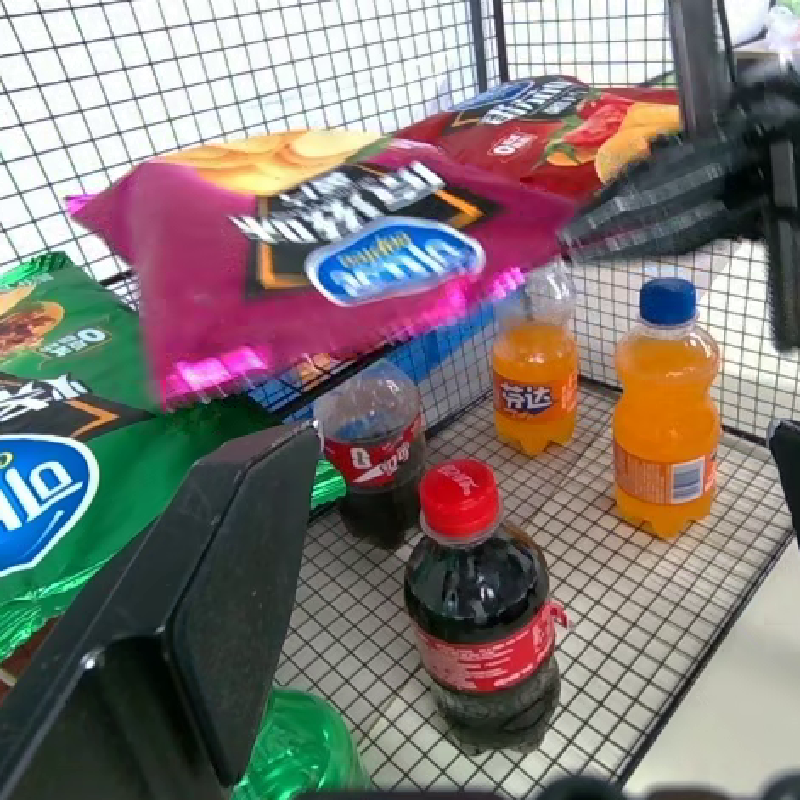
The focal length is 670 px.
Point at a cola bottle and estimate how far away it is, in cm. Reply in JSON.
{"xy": [483, 612], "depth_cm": 26.4}
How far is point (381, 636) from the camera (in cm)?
37.1
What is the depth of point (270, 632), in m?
0.081
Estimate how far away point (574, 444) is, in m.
0.504
